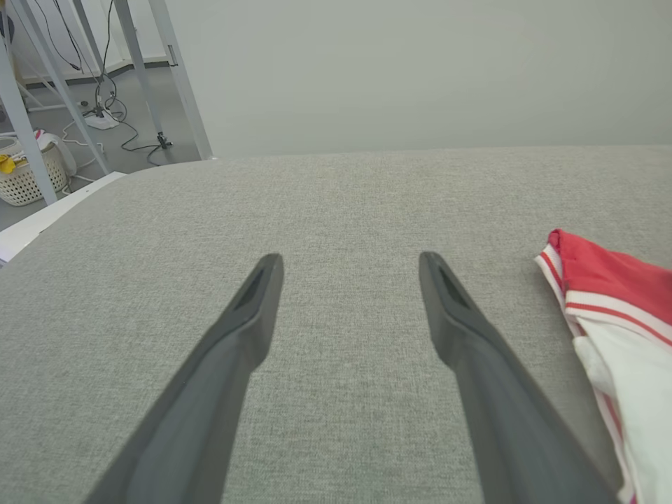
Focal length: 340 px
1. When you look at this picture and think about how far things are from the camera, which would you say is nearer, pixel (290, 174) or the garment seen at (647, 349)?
the garment seen at (647, 349)
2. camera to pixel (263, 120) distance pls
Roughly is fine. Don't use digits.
five hundred sixty-seven millimetres
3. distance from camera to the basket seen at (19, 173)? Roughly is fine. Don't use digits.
nine hundred ninety millimetres
